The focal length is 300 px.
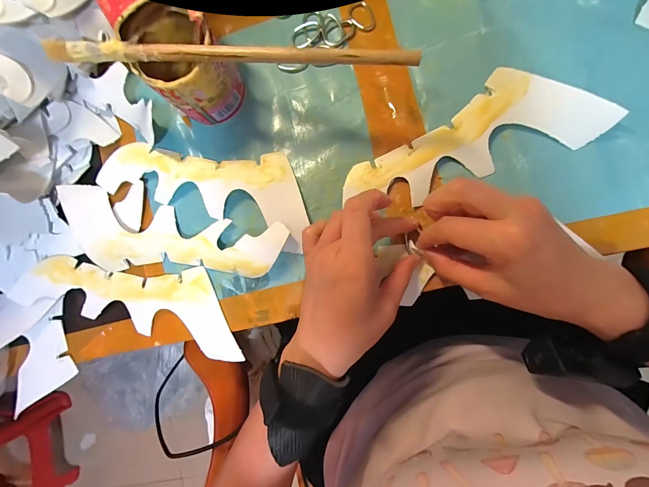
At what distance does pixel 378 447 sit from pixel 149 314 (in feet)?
0.820

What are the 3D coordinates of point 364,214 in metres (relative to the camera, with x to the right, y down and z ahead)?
(0.027, -0.020, 0.202)

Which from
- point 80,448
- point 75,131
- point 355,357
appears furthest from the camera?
point 80,448

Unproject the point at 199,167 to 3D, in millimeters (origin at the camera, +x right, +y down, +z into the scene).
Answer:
(-114, -69, 272)

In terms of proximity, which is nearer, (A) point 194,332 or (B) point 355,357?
(B) point 355,357

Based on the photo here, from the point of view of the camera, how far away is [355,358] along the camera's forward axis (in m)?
0.220

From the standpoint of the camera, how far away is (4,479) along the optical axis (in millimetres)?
1100

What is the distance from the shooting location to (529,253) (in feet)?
0.578

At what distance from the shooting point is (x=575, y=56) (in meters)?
0.241

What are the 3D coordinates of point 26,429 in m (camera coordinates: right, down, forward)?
(-0.965, 0.602, 0.961)

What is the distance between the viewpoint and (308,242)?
0.815 ft

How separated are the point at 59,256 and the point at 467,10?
0.439 metres

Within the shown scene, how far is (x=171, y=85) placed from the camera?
0.209 meters

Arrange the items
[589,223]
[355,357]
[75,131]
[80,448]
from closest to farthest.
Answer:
1. [355,357]
2. [589,223]
3. [75,131]
4. [80,448]

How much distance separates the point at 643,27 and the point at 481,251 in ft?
0.783

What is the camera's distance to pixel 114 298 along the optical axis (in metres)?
0.289

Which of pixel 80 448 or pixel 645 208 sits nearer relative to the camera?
pixel 645 208

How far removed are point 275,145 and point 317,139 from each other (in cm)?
4.0

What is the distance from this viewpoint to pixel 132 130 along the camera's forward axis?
288 mm

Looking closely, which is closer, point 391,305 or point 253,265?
point 391,305

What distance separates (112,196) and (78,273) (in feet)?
0.263

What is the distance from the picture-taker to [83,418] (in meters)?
1.105

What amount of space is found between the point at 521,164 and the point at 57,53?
1.201ft
